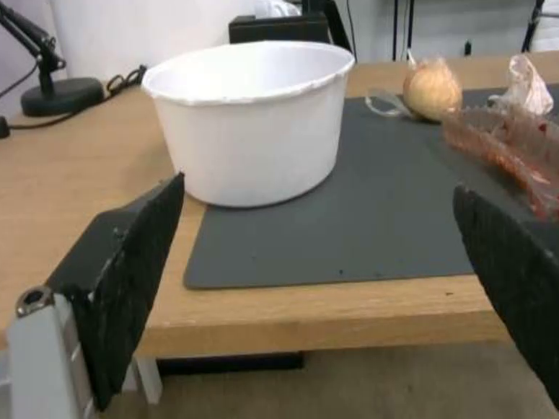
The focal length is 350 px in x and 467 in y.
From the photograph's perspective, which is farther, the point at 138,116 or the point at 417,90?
the point at 138,116

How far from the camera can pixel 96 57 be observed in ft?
2.772

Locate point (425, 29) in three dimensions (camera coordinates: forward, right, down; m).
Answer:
(2.893, 1.245, -1.149)

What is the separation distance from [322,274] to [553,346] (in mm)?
195

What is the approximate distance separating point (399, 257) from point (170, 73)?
31.0 centimetres

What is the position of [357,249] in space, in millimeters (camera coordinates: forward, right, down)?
(293, 66, 25)

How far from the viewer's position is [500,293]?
10.0cm

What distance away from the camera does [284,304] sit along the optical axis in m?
0.257

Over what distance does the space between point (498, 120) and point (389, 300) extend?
285 mm

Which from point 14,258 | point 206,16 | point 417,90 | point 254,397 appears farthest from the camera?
point 254,397

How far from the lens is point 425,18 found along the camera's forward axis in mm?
2860

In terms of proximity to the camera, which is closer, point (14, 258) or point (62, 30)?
point (14, 258)

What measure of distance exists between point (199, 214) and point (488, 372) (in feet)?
4.012

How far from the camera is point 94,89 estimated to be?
690 millimetres

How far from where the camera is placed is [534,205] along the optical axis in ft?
1.011

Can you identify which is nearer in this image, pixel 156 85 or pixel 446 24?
pixel 156 85

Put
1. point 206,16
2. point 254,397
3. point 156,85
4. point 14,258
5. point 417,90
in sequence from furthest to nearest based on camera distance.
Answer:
point 254,397 → point 206,16 → point 417,90 → point 156,85 → point 14,258

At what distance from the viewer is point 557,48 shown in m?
2.055

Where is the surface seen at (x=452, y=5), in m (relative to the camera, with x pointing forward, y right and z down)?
(2.823, 1.444, -1.277)

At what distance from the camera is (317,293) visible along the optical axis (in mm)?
262

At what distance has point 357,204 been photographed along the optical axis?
341mm

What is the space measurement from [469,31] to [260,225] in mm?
3263
